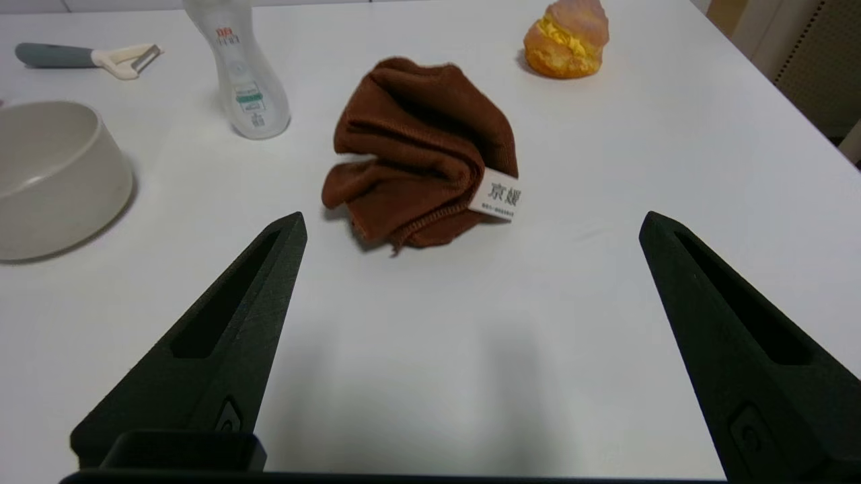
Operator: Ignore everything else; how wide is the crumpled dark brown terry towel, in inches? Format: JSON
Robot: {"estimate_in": 4.5}
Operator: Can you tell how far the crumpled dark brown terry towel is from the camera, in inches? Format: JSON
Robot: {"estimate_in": 9.8}
